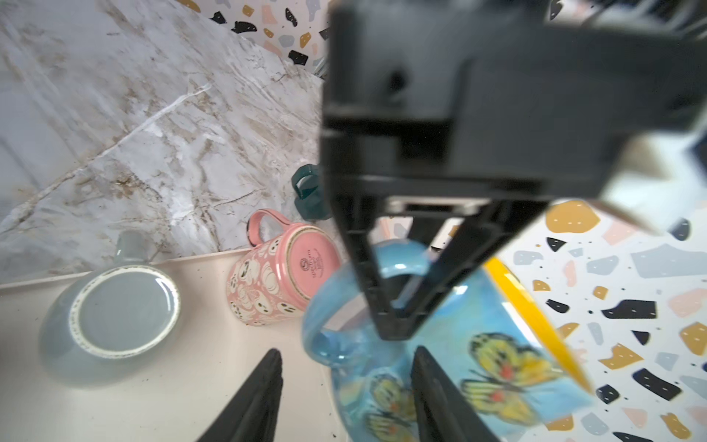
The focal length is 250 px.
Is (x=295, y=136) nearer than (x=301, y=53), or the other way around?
(x=295, y=136)

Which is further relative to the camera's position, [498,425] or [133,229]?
[133,229]

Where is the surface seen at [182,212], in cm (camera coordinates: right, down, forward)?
(-19.7, -0.7, 29.6)

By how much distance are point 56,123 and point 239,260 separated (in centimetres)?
21.4

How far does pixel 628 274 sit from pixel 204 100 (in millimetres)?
690

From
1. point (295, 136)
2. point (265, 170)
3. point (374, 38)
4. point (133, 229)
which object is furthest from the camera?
point (295, 136)

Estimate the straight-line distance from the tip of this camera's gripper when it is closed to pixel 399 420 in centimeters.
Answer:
4.3

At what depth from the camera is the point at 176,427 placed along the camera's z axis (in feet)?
0.730

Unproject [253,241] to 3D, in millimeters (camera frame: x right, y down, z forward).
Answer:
(-124, 28, 327)

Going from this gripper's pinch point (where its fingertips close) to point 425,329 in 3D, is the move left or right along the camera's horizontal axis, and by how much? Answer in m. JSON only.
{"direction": "right", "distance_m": 0.035}

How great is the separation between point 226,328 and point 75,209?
0.580ft

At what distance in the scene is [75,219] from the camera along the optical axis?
0.229m

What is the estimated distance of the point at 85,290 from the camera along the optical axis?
0.143 meters

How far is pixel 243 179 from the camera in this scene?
0.374m

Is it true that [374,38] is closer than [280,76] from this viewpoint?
Yes

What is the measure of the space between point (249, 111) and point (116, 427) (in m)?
0.407

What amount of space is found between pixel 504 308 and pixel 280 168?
1.314 feet

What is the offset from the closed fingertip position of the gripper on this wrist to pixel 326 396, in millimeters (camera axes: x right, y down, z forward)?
(-28, 173, 239)

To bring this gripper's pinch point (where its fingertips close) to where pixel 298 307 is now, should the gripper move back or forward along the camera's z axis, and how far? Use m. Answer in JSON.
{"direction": "forward", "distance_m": 0.135}

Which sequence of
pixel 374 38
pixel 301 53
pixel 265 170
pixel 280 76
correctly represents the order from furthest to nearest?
pixel 301 53, pixel 280 76, pixel 265 170, pixel 374 38

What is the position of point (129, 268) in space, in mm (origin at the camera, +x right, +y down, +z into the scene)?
(-141, 30, 161)

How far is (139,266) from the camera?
0.539ft

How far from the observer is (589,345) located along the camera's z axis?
40.7 cm

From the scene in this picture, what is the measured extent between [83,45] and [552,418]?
503 millimetres

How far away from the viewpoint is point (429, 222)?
0.108 metres

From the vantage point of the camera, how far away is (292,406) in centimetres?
29.9

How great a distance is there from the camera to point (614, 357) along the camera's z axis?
389mm
